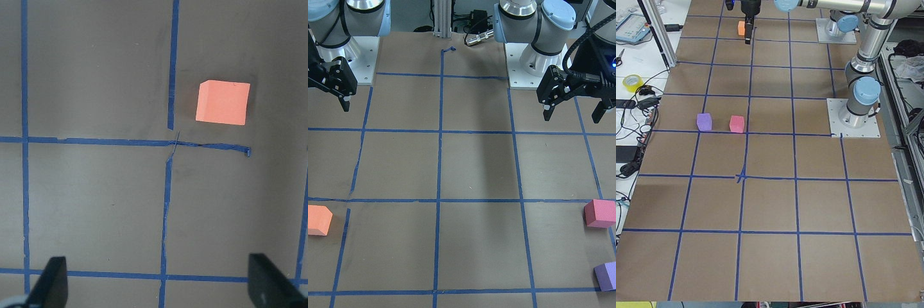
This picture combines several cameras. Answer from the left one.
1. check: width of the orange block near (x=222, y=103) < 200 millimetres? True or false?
True
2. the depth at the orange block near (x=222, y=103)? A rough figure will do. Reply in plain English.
Close to 423 millimetres.
